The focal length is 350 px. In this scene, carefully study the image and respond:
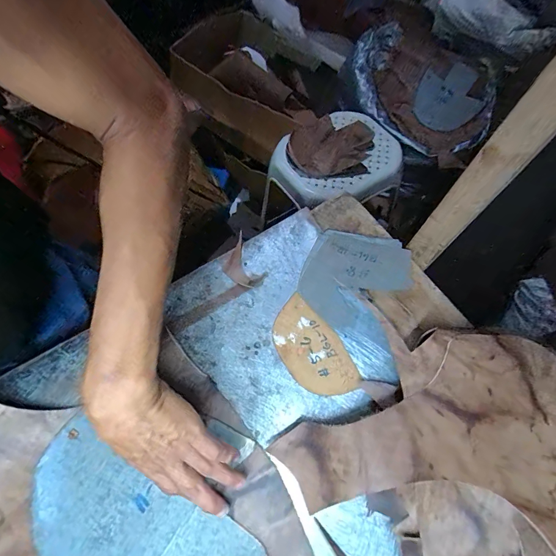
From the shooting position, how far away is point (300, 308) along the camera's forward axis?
1.454 feet

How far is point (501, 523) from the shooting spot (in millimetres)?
320

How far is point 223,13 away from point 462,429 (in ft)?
4.903

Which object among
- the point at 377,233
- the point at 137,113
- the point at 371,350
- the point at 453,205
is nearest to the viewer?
the point at 137,113

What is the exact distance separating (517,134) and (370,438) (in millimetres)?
298

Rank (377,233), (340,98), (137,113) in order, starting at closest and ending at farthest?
(137,113) < (377,233) < (340,98)

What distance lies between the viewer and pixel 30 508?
0.357m

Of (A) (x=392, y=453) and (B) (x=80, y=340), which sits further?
(B) (x=80, y=340)

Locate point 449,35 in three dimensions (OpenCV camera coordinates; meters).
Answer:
(0.535, -0.758, 1.074)

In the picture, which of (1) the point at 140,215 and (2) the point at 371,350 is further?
(2) the point at 371,350

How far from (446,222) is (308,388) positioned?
250 millimetres

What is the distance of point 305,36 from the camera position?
1.333 meters

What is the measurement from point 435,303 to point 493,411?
0.143 metres

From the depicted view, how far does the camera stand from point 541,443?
1.098ft

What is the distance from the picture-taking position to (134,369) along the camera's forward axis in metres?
0.282

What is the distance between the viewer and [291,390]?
16.15 inches

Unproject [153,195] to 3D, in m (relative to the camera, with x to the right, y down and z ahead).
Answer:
(-0.101, -0.067, 0.285)

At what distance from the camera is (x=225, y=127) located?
1.349 meters

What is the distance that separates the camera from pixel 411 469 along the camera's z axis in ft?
1.052

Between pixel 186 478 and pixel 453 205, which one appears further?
pixel 453 205

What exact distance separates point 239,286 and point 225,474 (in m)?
0.209

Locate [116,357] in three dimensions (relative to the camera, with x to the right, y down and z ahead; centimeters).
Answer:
(-12.5, 6.1, 27.6)

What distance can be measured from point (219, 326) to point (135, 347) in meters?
0.158
